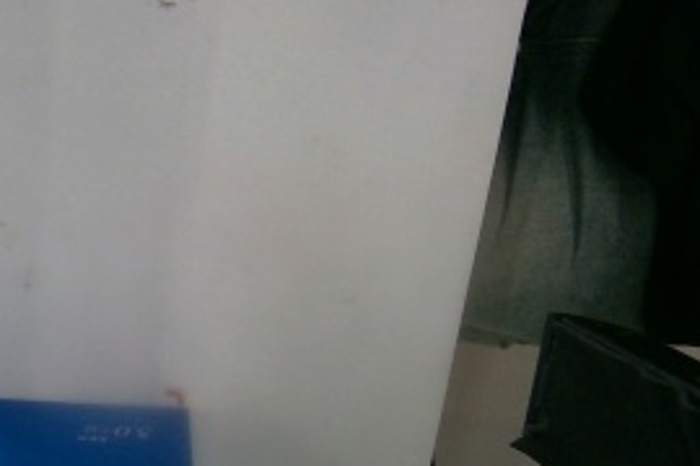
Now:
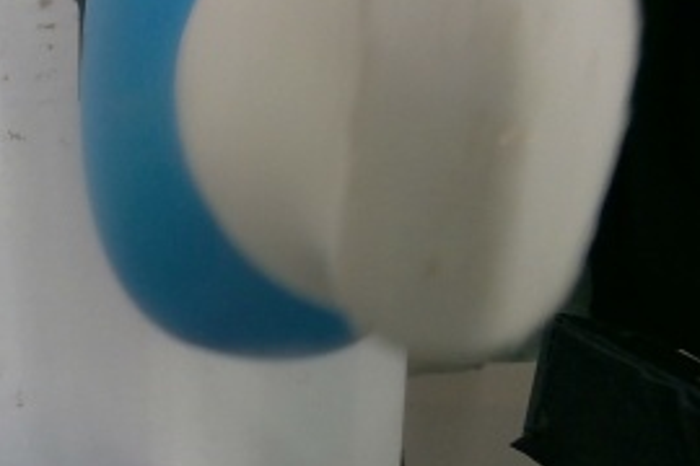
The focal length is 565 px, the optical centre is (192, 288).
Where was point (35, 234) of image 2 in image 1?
[72, 82]
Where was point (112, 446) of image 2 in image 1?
[126, 349]
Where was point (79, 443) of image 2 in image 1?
[88, 341]
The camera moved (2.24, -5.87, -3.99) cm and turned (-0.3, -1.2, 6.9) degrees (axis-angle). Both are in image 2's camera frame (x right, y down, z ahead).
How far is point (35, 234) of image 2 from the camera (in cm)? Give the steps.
Same point in image 1: (72, 82)
Lens distortion: small
With the camera's turn undone = (72, 82) rotated by (0.3, 1.2, -6.9) degrees = (60, 95)
Parallax in y = 95 - 234 = -139 px
Pixels from centre = 95 - 288 = -193 px
Depth = (focal length × move down - pixels from centre × move ahead) / parallax = (565 × (-5.87) - (-193) × (-3.99)) / (-139) = (-3316.55 - 770.07) / (-139) = -4086.62 / (-139) = 29.4 cm
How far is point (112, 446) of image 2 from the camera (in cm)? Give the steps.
Same point in image 1: (126, 349)
Lens distortion: small
With the camera's turn undone = (126, 349) rotated by (0.3, 1.2, -6.9) degrees = (146, 353)
Parallax in y = 353 - 446 = -93 px
Pixels from centre = 353 - 288 = 65 px
Depth = (focal length × move down - pixels from centre × move ahead) / parallax = (565 × (-5.87) - 65 × (-3.99)) / (-93) = (-3316.55 - (-259.35)) / (-93) = -3057.2 / (-93) = 32.9 cm
